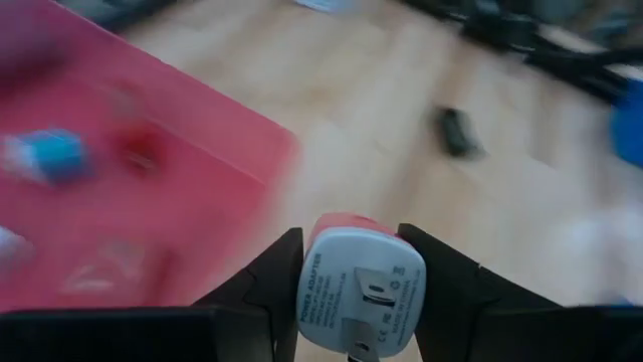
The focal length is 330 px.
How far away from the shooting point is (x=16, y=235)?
20.2cm

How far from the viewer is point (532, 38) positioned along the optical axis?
52.0 cm

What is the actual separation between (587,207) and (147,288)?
44.5 centimetres

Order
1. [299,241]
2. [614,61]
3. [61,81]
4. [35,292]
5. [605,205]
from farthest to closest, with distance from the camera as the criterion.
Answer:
1. [614,61]
2. [605,205]
3. [61,81]
4. [35,292]
5. [299,241]

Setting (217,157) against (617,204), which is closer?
(217,157)

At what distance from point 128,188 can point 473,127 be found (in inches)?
14.86

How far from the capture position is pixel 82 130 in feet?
0.899

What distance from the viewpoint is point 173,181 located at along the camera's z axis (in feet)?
0.878

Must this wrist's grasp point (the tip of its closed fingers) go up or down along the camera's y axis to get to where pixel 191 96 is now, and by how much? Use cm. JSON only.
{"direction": "up", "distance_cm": 8.7}

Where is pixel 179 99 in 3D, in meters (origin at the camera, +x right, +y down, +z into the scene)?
(-0.115, -0.068, 0.259)

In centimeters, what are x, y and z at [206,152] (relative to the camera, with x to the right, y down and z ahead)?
(-10.4, -2.8, 28.9)

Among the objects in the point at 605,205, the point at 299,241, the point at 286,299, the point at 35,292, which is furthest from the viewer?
the point at 605,205

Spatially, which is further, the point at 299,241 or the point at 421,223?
the point at 421,223

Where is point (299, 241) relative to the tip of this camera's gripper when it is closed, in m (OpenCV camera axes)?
(-0.017, -0.003, -0.018)

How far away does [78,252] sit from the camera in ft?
0.726

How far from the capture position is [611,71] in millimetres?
513

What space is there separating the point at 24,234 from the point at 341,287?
25.3 centimetres

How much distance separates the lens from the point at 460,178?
1.137 ft

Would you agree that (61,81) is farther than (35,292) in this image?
Yes

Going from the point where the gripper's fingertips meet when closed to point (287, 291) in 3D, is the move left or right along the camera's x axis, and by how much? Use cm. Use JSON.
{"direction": "left", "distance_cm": 1.8}

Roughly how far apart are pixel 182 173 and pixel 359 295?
23.6 cm

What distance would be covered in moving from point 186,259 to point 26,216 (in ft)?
0.375

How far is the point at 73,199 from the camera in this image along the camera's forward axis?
0.241 meters

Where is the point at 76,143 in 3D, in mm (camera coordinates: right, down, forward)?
(-181, -30, 236)

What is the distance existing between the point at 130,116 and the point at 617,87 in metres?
0.660

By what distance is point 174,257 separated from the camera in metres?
0.235

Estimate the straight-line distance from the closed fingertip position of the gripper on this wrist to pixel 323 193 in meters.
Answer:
0.187
